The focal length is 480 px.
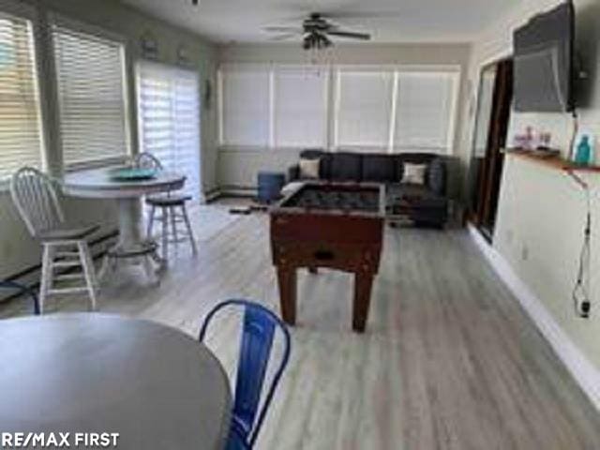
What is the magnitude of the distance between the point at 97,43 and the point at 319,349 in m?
3.88

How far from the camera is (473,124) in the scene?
6820 millimetres

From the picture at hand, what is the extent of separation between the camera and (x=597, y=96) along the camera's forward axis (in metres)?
2.84

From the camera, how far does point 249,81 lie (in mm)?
8352

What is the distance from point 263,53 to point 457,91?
10.8ft

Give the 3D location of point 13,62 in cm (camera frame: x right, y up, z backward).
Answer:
(-227, 129, -378)

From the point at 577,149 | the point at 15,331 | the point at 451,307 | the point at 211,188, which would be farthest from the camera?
the point at 211,188

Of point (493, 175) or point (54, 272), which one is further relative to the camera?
point (493, 175)

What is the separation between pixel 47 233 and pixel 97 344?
2455mm

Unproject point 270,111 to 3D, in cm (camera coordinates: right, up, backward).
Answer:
(-52, 201, -840)

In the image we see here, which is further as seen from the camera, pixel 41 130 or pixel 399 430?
pixel 41 130

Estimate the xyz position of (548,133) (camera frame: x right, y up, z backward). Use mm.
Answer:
(1945, 714, -3723)

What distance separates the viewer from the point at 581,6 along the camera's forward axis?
322cm

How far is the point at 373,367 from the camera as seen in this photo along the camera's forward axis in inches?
116

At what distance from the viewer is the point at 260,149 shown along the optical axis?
28.1 ft

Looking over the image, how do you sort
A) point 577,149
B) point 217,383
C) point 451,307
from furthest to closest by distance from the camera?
point 451,307, point 577,149, point 217,383

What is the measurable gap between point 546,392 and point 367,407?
107 centimetres

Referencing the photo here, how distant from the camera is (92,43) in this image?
15.8ft

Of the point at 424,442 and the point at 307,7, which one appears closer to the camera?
the point at 424,442

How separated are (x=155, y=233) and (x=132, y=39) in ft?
7.49

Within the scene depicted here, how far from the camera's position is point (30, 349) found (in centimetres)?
140

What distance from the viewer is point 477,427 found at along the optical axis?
238 cm

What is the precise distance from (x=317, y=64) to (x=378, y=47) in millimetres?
1034
